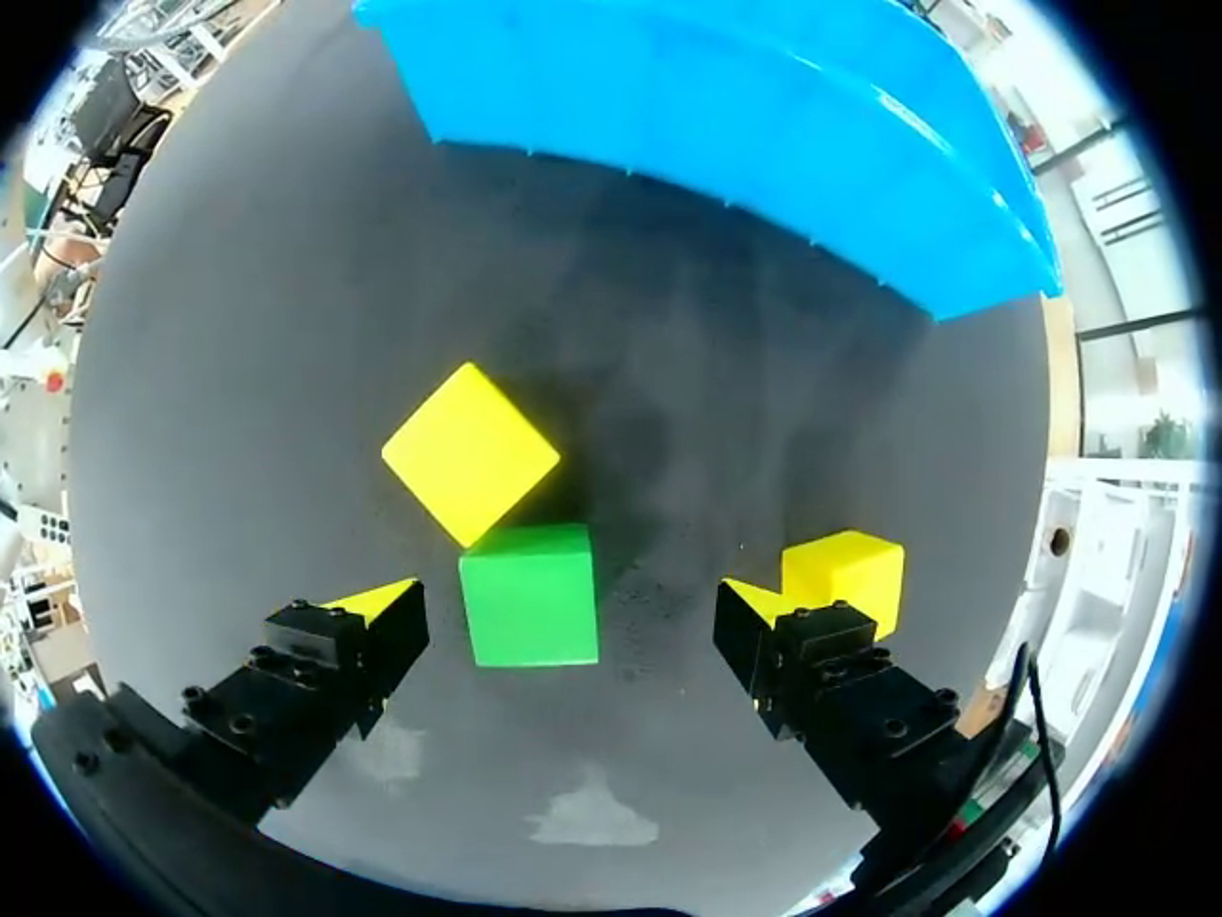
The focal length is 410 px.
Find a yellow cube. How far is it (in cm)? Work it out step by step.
Pixel: (470, 451)
Edge pixels: (421, 405), (515, 504)
Apparent size = √((515 − 421)² + (504 − 405)²) = 137 px
Physical size ≈ 2.9 cm
Depth = focal length × physical size ÷ apparent size = 410 × 2.9 ÷ 137 = 8.7 cm
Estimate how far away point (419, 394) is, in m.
0.110
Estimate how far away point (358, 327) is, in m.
0.110
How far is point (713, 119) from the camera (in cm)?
7.6
